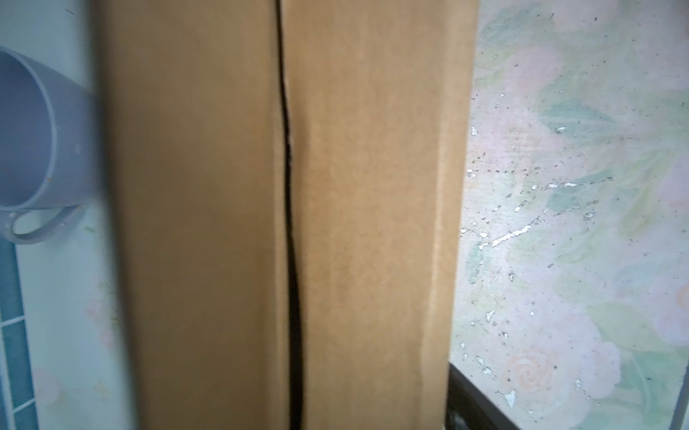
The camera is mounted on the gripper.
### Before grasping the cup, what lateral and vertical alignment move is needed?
20.7 cm left, 8.3 cm up

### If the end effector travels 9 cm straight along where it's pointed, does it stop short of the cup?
yes

